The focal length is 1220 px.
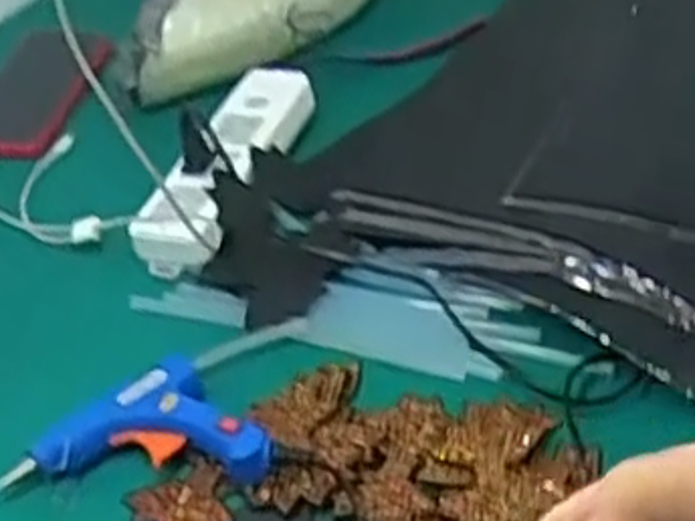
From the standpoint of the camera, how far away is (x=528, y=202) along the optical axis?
2.337 feet

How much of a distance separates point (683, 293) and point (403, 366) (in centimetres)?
16.7

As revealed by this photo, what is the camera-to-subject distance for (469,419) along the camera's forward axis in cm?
66.9

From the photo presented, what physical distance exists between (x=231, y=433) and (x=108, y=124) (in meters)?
0.35

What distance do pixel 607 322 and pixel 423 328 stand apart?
0.381 feet

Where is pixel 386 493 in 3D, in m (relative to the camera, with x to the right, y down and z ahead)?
(0.020, 0.120, 0.633)

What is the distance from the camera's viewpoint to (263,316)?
0.75 meters

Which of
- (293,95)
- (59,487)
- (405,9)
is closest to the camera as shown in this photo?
(59,487)

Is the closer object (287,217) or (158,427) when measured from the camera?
(158,427)

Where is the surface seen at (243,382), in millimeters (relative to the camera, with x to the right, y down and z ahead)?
(-60, 71, 719)

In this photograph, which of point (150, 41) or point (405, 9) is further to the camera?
point (405, 9)

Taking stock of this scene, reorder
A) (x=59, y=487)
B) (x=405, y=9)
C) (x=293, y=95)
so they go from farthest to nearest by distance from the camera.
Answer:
(x=405, y=9), (x=293, y=95), (x=59, y=487)

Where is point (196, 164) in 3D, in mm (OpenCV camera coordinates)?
(-98, -63, 803)

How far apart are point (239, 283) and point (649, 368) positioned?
10.07 inches

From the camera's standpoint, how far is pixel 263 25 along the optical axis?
923mm

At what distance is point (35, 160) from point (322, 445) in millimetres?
385

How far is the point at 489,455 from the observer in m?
0.64

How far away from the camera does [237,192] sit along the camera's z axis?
79.9 cm

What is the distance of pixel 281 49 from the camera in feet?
3.11

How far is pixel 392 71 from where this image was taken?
93.3 cm

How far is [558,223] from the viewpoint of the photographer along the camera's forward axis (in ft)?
2.29

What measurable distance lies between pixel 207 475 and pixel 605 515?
0.36m

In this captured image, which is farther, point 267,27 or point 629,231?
point 267,27
